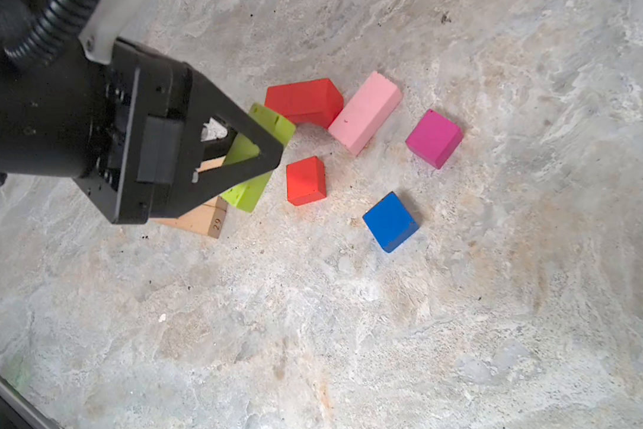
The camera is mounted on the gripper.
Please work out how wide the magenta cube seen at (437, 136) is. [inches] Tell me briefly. The width of the magenta cube seen at (437, 136) is 1.3 inches.
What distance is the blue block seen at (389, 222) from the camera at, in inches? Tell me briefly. In camera coordinates, the blue block seen at (389, 222) has a depth of 11.4 inches.
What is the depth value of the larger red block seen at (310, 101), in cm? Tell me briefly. The larger red block seen at (310, 101) appears at a camera distance of 32.7 centimeters.
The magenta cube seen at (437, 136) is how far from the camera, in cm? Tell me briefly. The distance from the camera to the magenta cube seen at (437, 136) is 29.2 centimeters.
